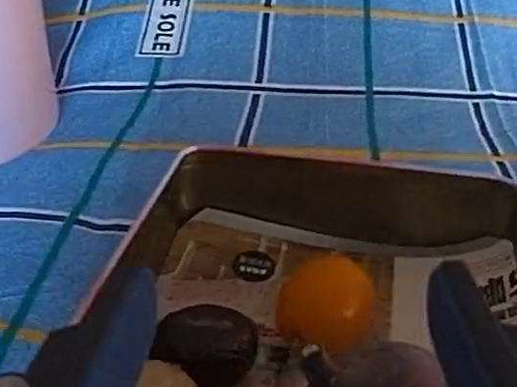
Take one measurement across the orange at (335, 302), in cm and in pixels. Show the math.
True size ≈ 3.7 cm
Endpoints: (276, 301), (377, 304)
Size in the image = √((377 - 276)² + (304 - 301)²) = 101 px
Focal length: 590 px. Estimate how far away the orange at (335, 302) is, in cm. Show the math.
Distance = focal length × true size / size in the image = 590 × 3.7 / 101 = 21.6 cm
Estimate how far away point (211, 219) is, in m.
0.274
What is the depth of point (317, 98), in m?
0.408
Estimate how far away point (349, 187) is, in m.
0.258
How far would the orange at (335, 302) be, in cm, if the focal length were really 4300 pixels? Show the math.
Distance = focal length × true size / size in the image = 4300 × 3.7 / 101 = 157.5 cm
